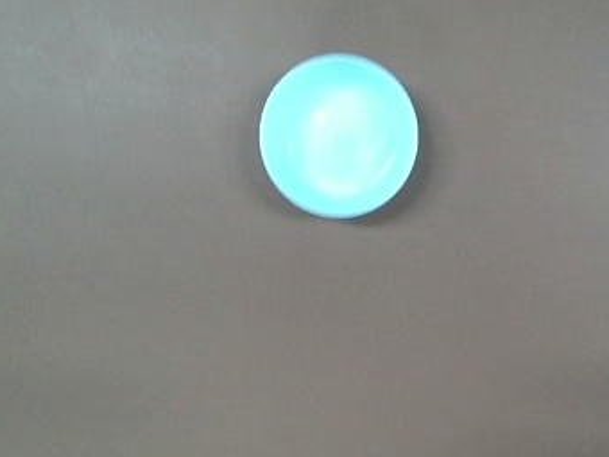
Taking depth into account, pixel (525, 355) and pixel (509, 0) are 29 cm apart.
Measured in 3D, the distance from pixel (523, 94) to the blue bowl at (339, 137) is 15 cm.
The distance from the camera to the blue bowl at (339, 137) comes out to 55 cm.
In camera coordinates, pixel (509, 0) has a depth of 54 cm.
